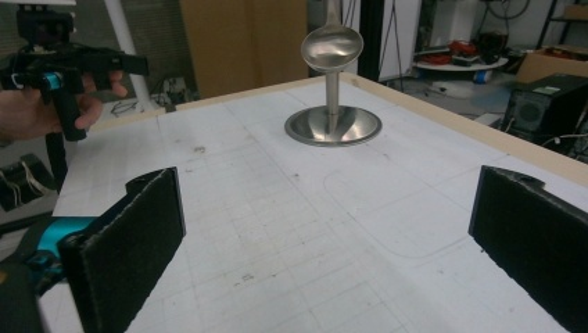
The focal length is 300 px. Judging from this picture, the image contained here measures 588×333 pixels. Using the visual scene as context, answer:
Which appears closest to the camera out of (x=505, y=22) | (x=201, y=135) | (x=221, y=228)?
(x=221, y=228)

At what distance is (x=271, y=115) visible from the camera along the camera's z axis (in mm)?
515

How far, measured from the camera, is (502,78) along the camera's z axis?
8.487 ft

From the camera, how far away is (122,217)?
0.062 metres

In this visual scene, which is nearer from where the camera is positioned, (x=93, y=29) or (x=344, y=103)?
(x=344, y=103)

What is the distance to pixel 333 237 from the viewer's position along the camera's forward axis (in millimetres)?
264

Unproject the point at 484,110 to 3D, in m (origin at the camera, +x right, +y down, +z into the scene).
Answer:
(1.315, -0.384, 2.064)

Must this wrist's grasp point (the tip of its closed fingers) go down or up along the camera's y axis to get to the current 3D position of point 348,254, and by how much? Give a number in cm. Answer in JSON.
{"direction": "down", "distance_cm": 6.6}

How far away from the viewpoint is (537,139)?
4.495 feet

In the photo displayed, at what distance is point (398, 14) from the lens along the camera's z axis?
86.90 inches

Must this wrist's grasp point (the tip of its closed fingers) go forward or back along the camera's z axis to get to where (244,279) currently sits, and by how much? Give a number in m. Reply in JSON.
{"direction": "forward", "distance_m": 0.121}

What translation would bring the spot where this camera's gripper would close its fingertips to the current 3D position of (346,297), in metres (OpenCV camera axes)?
(0.028, 0.087, 0.101)

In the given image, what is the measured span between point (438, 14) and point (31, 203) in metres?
3.197

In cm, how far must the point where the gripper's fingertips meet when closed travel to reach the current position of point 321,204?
19.6

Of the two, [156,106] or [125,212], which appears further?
[156,106]

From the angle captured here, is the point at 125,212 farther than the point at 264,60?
No

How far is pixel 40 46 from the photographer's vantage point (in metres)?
0.333

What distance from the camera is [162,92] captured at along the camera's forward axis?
7.339 ft

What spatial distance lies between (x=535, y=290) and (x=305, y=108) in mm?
463

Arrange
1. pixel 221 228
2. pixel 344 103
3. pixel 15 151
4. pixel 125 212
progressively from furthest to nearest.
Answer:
1. pixel 15 151
2. pixel 344 103
3. pixel 221 228
4. pixel 125 212

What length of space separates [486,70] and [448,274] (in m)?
2.857

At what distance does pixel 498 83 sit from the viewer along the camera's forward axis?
248.5 cm

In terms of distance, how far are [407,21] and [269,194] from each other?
7.907 feet

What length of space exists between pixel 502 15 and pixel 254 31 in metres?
2.448

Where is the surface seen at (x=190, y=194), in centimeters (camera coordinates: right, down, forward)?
(-11.4, 3.2, 33.4)

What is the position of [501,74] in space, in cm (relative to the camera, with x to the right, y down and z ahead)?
(185.9, -82.2, 267.9)

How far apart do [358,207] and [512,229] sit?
0.221 metres
